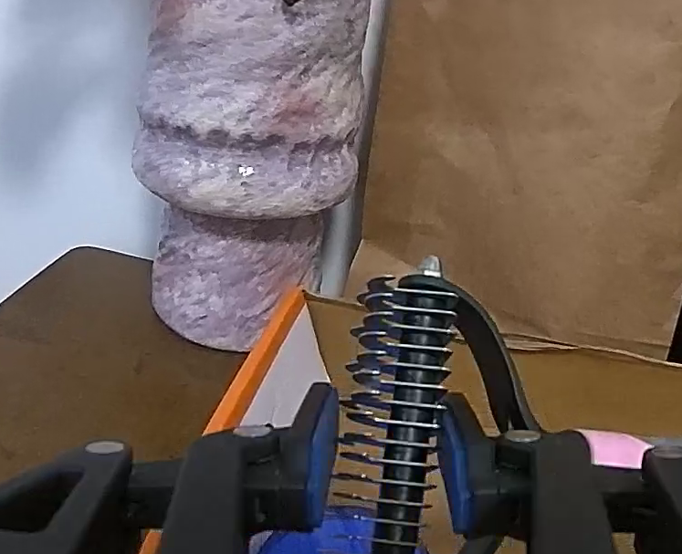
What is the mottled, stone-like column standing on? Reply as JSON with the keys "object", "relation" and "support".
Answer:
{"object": "mottled stone-like column", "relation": "on", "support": "brown surface"}
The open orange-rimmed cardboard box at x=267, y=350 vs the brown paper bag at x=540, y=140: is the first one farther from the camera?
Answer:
No
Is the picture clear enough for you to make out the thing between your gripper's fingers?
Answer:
Yes, it is well lit and clear enough to see its black core and thin metallic ridges.
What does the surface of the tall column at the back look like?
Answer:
Mottled pale purple, pink and white, like stone
